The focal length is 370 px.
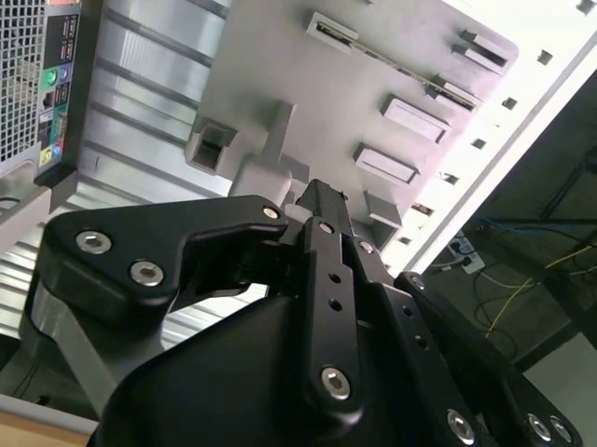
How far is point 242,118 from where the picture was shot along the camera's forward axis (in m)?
0.322

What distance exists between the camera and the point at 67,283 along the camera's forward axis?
69mm

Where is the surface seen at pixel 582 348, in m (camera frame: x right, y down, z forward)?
(1.186, 0.533, 1.517)

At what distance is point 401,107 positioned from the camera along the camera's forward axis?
0.987ft

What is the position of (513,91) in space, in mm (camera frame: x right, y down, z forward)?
(182, -108, 307)

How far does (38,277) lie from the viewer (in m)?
0.075

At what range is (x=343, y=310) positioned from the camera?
0.281 feet

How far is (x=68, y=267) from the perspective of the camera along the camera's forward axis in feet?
0.223

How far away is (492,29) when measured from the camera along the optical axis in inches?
11.10

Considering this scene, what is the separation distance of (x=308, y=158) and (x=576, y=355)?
1.782 metres

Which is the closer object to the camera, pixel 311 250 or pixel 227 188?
pixel 311 250

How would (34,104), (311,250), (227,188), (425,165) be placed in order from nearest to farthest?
(311,250), (34,104), (425,165), (227,188)

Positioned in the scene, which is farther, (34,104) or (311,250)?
(34,104)

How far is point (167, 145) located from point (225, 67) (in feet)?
0.310

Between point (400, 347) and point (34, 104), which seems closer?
point (400, 347)

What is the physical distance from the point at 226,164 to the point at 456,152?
208 mm

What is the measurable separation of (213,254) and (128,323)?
0.036 metres

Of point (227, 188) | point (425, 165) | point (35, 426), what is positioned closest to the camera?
point (425, 165)

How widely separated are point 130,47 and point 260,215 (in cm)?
26.6

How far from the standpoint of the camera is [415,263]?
40.8 cm

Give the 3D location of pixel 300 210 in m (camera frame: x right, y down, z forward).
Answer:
(0.001, -0.004, 0.140)

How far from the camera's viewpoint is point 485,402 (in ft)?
0.300

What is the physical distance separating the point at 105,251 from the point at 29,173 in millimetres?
291
